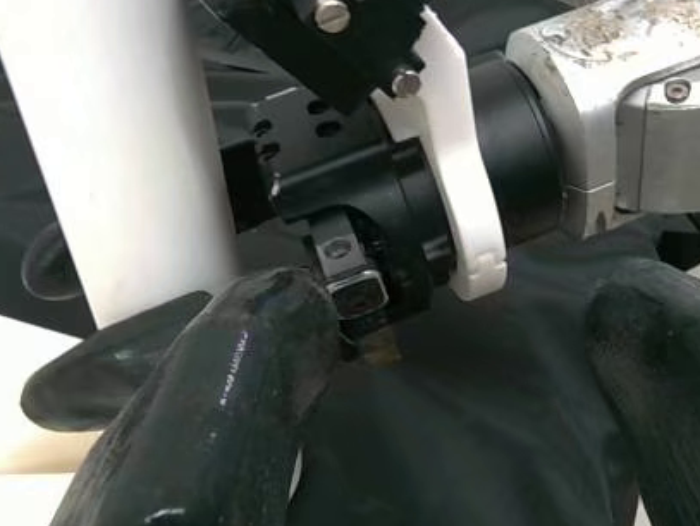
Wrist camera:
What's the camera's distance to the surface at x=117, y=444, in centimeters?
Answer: 6.4 cm
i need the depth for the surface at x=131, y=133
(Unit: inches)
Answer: 6.1 in
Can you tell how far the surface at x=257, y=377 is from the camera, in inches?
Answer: 2.8 in
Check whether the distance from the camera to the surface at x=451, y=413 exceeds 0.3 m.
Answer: no
